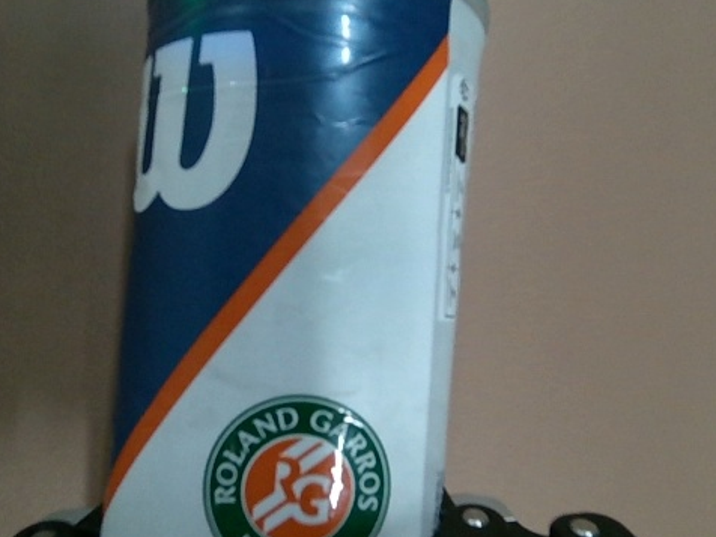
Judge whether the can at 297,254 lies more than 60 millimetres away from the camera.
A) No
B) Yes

B

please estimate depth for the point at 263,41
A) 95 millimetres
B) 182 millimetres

A

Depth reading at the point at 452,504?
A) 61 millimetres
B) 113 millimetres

B

